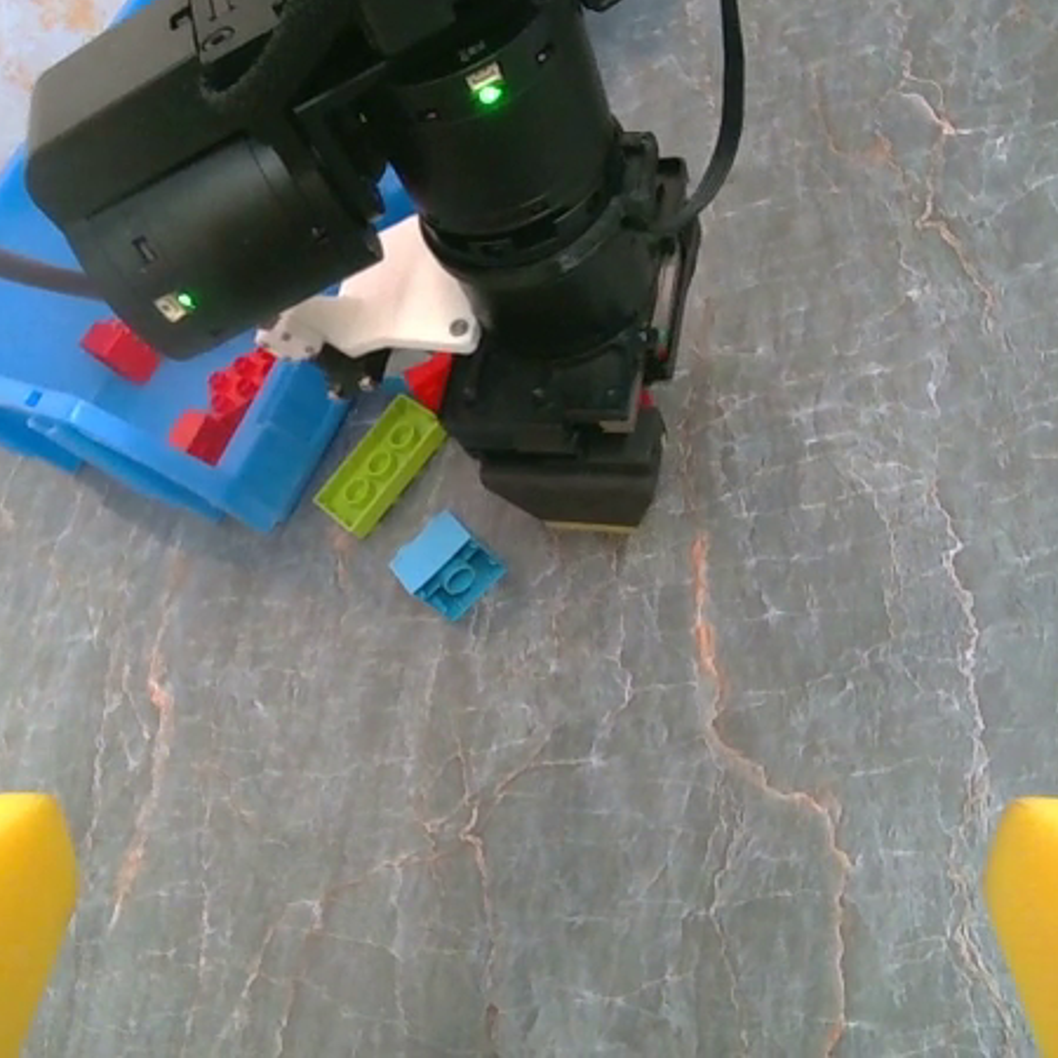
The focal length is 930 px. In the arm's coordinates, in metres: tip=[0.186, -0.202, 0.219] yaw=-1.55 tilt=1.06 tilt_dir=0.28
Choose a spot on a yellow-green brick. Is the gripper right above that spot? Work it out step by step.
Yellow-green brick: pixel (379, 457)
Going straight down, the gripper lands at: (848, 978)
Offset right in the picture: about -0.164 m
Offset up in the picture: about 0.212 m
Picture right, in the arm's axes = (cos(yaw), sin(yaw)) = (cos(-1.55), sin(-1.55)) = (0.021, -1.000)
Picture up, in the arm's axes = (-sin(yaw), cos(yaw)) = (1.000, 0.021)
Move = offset right * picture right + offset up * picture up = -0.164 * (0.021, -1.000) + 0.212 * (1.000, 0.021) = (0.209, 0.168) m
Target = tip + move = (0.186, -0.202) + (0.209, 0.168) = (0.395, -0.034) m
Distance to move = sqrt(0.209^2 + 0.168^2) = 0.268 m
Lined up (within 0.02 m)? 0.268 >= 0.02, so no
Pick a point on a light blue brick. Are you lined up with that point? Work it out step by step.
Light blue brick: pixel (447, 563)
Going straight down, the gripper lands at: (848, 978)
Offset right in the picture: about -0.119 m
Offset up in the picture: about 0.144 m
Picture right, in the arm's axes = (cos(yaw), sin(yaw)) = (cos(-1.55), sin(-1.55)) = (0.021, -1.000)
Picture up, in the arm's axes = (-sin(yaw), cos(yaw)) = (1.000, 0.021)
Move = offset right * picture right + offset up * picture up = -0.119 * (0.021, -1.000) + 0.144 * (1.000, 0.021) = (0.142, 0.122) m
Target = tip + move = (0.186, -0.202) + (0.142, 0.122) = (0.328, -0.080) m
Distance to move = sqrt(0.142^2 + 0.122^2) = 0.187 m
Lined up (within 0.02 m)? 0.187 >= 0.02, so no
